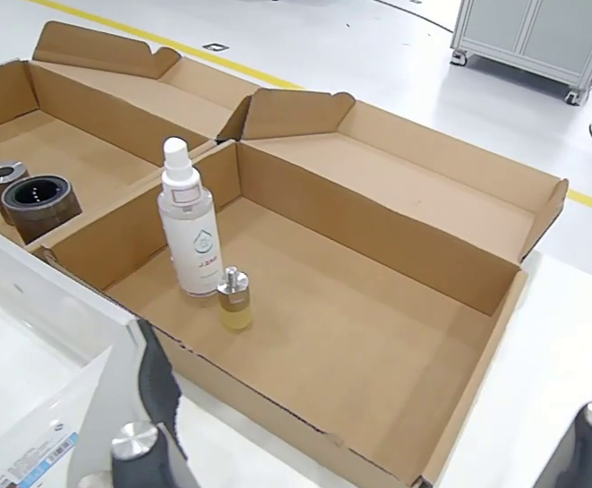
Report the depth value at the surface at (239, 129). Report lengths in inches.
~19.0 inches
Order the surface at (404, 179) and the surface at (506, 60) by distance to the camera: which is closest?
The surface at (404, 179)
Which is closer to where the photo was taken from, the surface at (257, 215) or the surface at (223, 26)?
The surface at (257, 215)
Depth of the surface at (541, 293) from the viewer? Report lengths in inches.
~16.1 inches
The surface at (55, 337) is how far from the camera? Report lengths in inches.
~14.8 inches
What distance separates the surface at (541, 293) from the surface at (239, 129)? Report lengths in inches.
~14.3 inches
